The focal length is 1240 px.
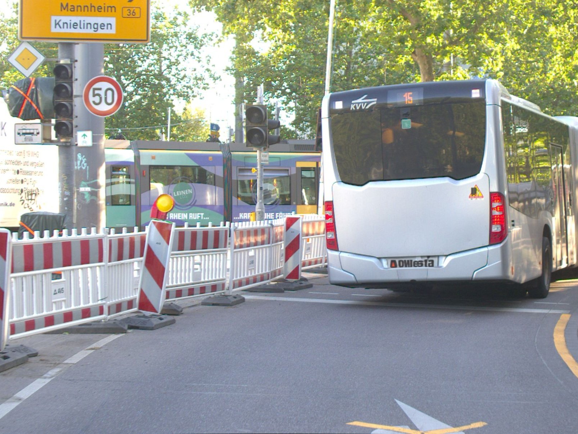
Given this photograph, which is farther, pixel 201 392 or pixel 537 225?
pixel 537 225

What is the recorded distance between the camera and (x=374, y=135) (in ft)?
53.8

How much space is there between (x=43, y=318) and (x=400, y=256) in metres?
5.90

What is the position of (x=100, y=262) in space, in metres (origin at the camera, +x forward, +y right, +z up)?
(12.87, -1.96, -0.47)

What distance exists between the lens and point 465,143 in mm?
15992

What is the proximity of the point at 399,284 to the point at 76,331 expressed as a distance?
16.1 feet

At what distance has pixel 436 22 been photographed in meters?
30.4

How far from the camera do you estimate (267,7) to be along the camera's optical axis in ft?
95.6

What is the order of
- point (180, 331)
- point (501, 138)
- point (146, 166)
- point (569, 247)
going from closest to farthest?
point (180, 331), point (501, 138), point (569, 247), point (146, 166)

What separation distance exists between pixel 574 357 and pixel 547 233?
20.2 feet

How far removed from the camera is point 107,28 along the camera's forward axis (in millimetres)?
18002

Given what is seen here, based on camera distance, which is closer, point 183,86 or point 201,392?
point 201,392

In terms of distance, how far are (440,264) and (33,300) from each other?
20.6 feet

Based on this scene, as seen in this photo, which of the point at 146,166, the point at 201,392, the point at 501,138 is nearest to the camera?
the point at 201,392

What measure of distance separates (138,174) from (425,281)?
77.7 feet

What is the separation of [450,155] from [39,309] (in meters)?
6.90

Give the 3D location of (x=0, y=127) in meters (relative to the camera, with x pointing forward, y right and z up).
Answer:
(23.91, -5.60, 1.72)

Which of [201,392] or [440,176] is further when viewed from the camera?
[440,176]

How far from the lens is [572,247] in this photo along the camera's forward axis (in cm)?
2107

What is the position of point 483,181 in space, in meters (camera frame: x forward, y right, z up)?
(15.83, 2.48, 0.46)

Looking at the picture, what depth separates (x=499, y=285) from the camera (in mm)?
16594

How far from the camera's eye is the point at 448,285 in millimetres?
16639

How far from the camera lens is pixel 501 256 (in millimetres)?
15804
